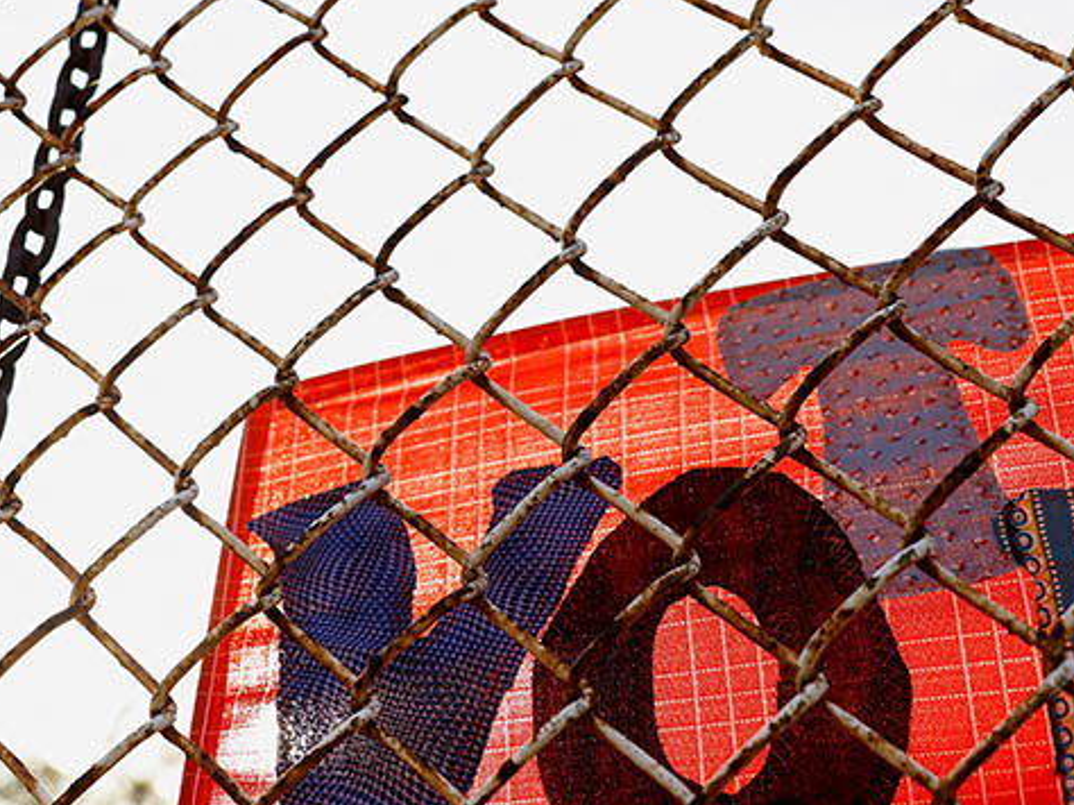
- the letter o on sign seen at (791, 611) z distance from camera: 76.1 cm
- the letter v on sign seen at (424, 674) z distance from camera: 80.0 cm
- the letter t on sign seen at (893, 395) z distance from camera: 81.6 cm
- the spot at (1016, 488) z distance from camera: 75.6 cm
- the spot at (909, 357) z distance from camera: 82.7 cm
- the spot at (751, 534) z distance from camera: 78.1 cm
